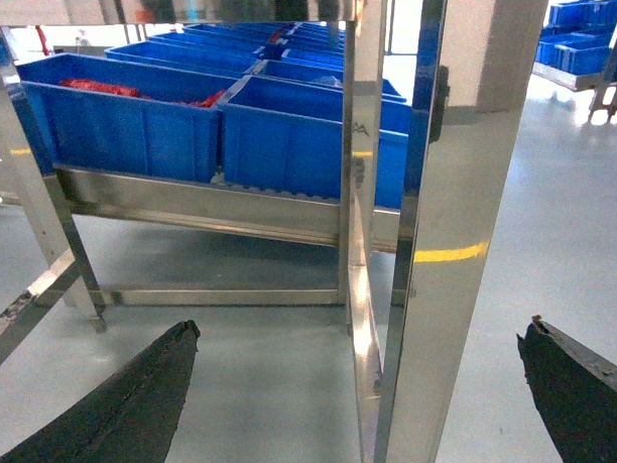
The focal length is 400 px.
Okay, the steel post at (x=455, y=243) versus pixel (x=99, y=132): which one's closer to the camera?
The steel post at (x=455, y=243).
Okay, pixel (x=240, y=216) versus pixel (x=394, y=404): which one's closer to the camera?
Pixel (x=394, y=404).
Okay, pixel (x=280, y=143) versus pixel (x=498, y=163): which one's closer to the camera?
Pixel (x=498, y=163).
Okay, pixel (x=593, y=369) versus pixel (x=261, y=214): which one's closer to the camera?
Pixel (x=593, y=369).
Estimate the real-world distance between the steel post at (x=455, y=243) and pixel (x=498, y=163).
1.7 in.
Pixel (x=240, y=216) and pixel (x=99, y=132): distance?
13.1 in.
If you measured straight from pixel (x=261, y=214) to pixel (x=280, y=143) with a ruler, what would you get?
6.1 in.
